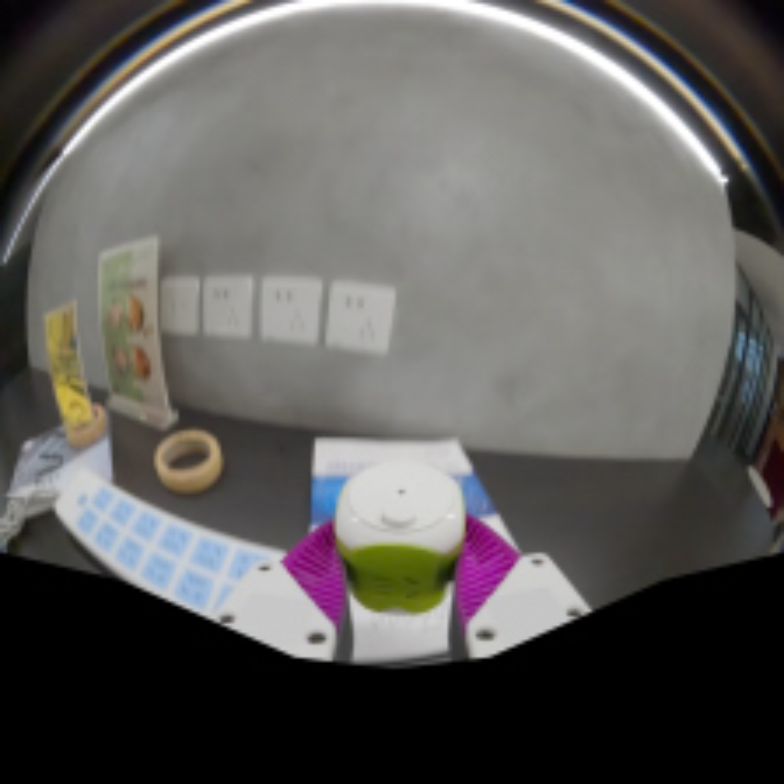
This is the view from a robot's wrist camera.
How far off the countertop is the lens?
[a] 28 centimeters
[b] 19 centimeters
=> [a] 28 centimeters
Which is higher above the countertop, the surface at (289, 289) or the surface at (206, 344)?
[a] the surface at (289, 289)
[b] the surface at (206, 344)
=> [a] the surface at (289, 289)
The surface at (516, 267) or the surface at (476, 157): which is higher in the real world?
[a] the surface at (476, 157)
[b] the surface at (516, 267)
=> [a] the surface at (476, 157)
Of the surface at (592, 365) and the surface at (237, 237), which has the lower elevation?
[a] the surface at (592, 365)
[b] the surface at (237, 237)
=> [a] the surface at (592, 365)
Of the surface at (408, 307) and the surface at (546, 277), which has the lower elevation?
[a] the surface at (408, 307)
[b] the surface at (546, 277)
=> [a] the surface at (408, 307)
